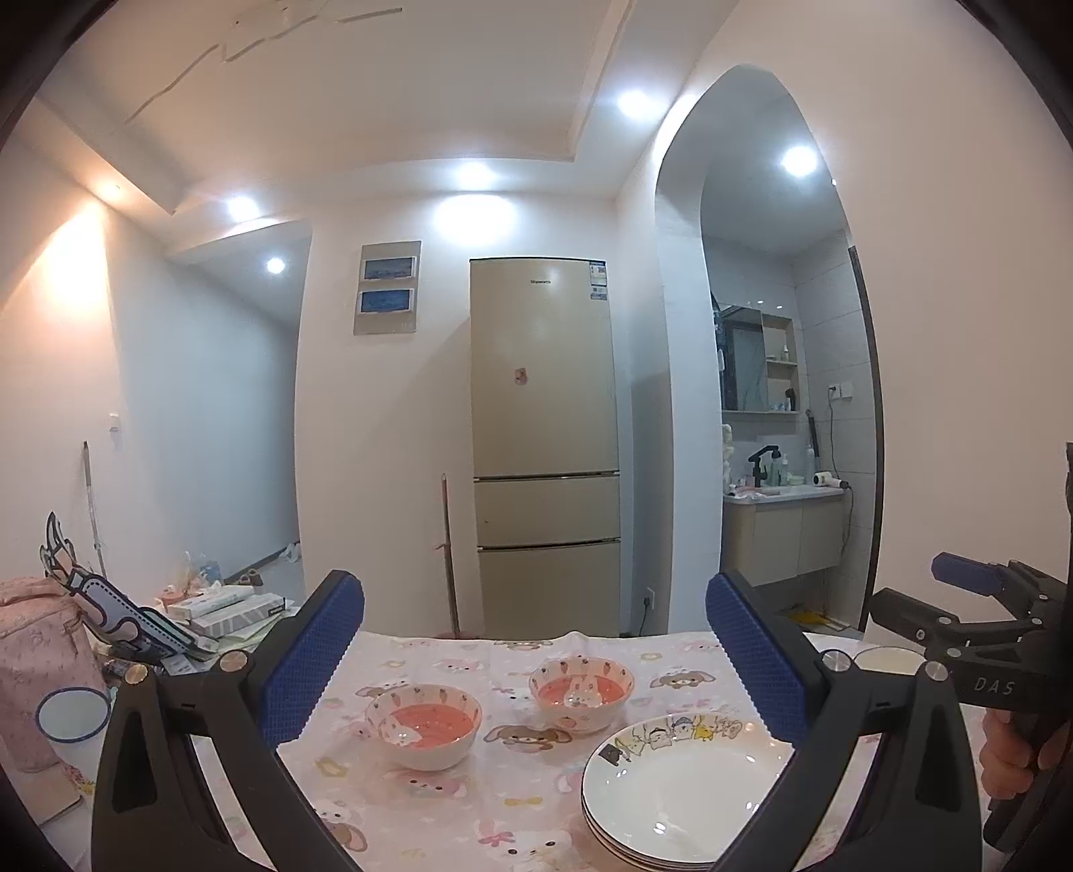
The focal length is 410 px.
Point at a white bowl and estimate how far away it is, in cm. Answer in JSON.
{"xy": [426, 728], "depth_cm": 38.1}
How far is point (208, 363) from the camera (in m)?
2.35
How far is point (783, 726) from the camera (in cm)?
6.4
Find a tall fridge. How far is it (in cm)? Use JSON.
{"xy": [542, 370], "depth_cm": 144.0}
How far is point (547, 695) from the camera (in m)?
0.45
